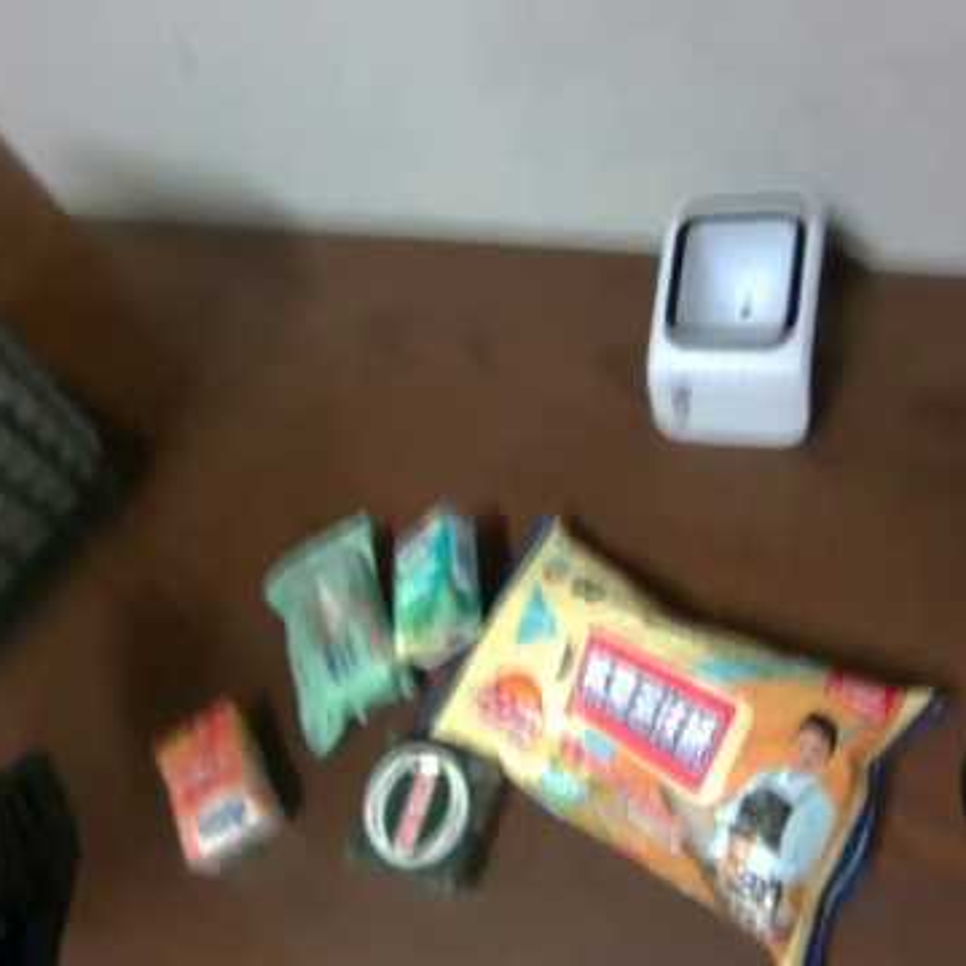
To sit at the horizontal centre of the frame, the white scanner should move left.
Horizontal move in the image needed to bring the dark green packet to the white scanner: right.
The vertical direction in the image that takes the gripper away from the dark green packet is up.
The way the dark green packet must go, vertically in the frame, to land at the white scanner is up.
